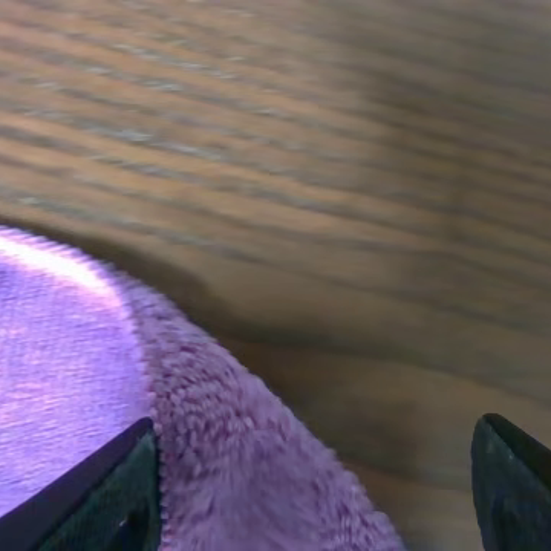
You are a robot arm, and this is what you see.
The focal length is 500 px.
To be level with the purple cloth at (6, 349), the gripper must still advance 15 millimeters.
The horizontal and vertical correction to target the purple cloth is 64 millimeters left and 13 millimeters up.
